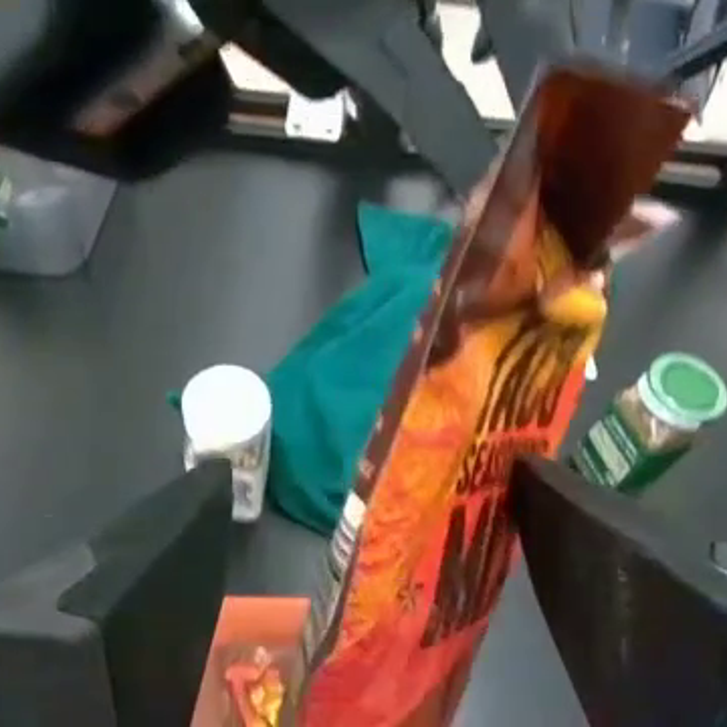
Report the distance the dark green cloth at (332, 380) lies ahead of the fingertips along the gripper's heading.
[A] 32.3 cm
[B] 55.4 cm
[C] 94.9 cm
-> A
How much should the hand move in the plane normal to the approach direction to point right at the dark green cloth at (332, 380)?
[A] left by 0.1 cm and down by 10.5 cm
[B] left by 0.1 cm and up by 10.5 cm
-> A
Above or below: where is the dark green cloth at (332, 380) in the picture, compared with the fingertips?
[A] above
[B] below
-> A
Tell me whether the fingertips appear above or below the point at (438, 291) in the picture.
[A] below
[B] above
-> A
